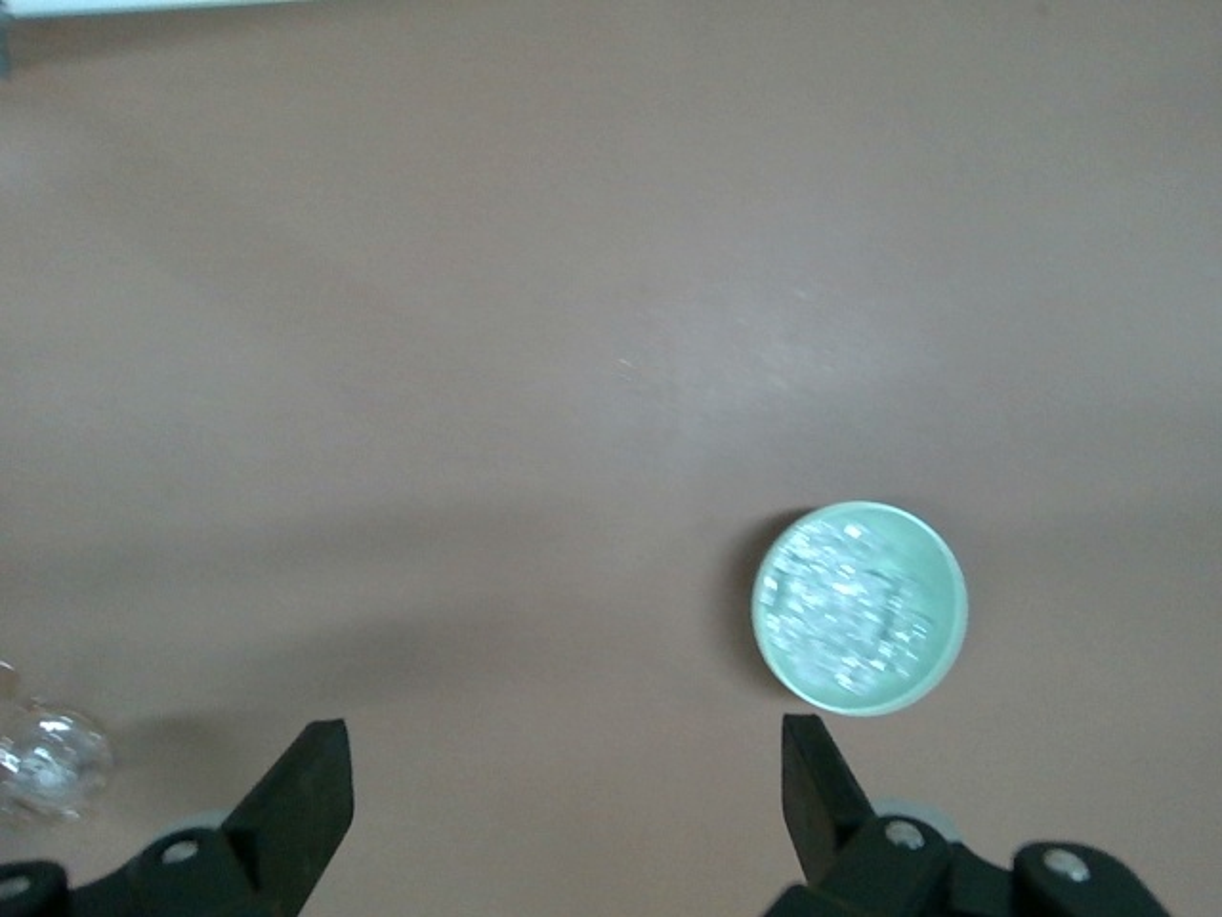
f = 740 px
Prompt: I'm about to grab the green bowl. How wide is it?
Response: Roughly 0.135 metres.

